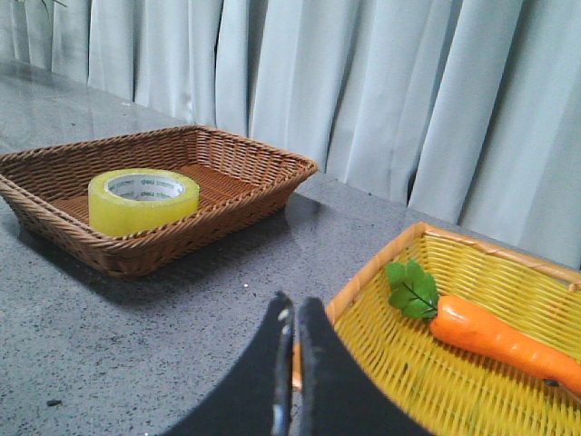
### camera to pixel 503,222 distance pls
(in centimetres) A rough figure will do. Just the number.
63

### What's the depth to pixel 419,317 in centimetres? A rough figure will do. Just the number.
40

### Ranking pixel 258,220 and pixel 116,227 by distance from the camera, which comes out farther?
pixel 258,220

